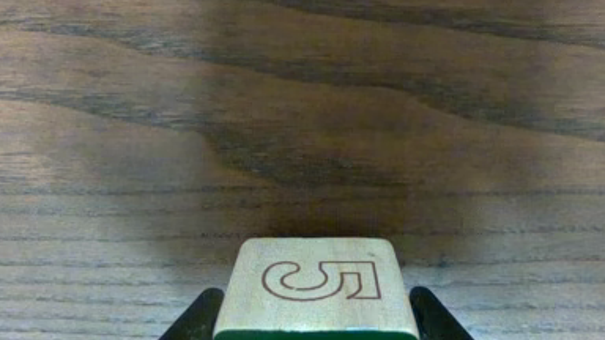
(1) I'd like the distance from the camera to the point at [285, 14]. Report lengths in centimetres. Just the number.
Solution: 10.0
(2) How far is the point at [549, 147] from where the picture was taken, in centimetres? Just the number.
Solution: 10.2
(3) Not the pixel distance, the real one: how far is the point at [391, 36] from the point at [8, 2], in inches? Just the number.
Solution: 3.1
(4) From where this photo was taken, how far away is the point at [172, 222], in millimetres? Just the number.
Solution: 110
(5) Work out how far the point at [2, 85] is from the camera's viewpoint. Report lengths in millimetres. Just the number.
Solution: 106
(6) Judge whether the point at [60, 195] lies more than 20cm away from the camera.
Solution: Nope
